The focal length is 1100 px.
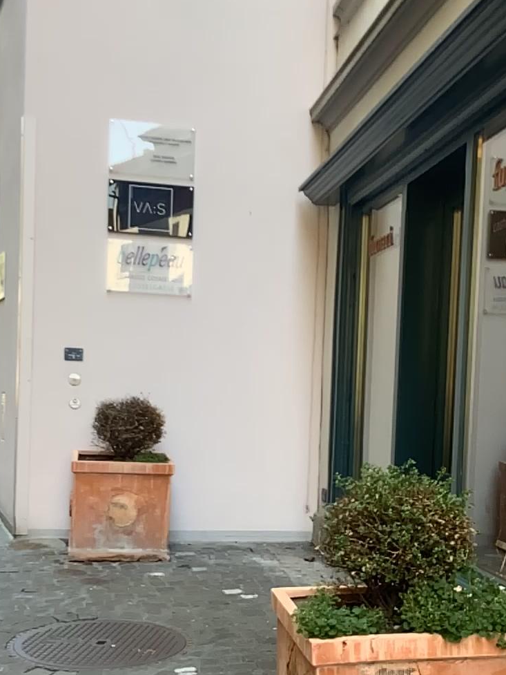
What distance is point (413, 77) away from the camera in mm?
4372

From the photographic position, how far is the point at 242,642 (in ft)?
14.7

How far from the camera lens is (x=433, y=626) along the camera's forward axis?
8.72 ft

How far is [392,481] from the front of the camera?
9.30 feet

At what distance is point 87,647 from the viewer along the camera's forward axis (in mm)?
4381

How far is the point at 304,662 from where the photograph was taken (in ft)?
9.32
